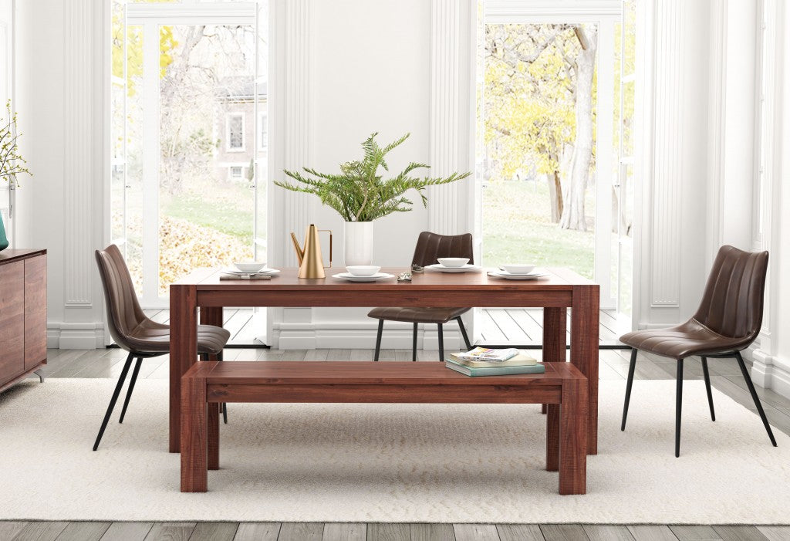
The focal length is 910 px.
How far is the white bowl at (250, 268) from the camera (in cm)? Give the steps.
Endpoints: (234, 266), (265, 265)
Physical span ≈ 12.8 cm
Span in the image = sqrt((265 - 234)^2 + (266 - 265)^2) = 31 px
Depth = focal length * physical span / span in the image = 910 * 12.8 / 31 = 375.7 cm
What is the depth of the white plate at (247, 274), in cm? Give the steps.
Endpoints: (223, 274), (279, 270)
Physical span ≈ 23.1 cm
Span in the image = sqrt((279 - 223)^2 + (274 - 270)^2) = 56 px
Depth = focal length * physical span / span in the image = 910 * 23.1 / 56 = 375.4 cm
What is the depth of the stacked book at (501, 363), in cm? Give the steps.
Endpoints: (444, 362), (541, 362)
Physical span ≈ 34.0 cm
Span in the image = 541 - 444 = 97 px
Depth = focal length * physical span / span in the image = 910 * 34.0 / 97 = 319.0 cm
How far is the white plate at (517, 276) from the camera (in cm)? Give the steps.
Endpoints: (487, 273), (546, 276)
Physical span ≈ 23.8 cm
Span in the image = sqrt((546 - 487)^2 + (276 - 273)^2) = 59 px
Depth = focal length * physical span / span in the image = 910 * 23.8 / 59 = 367.1 cm
